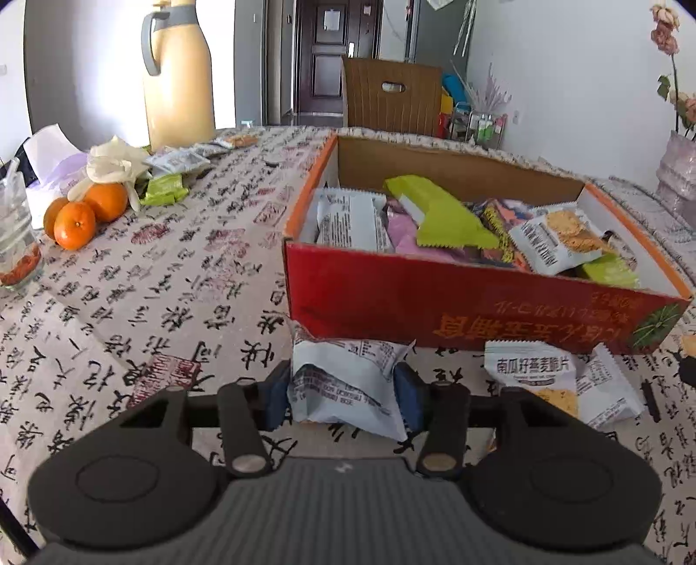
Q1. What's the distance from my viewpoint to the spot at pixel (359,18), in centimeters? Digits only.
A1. 327.0

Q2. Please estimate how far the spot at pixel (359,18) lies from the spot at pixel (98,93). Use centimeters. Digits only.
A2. 337.8

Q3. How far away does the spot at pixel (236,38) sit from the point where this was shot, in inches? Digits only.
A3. 76.2

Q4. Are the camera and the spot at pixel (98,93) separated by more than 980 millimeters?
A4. yes

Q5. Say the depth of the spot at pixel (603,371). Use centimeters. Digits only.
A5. 16.6

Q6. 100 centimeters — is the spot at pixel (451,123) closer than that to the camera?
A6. no

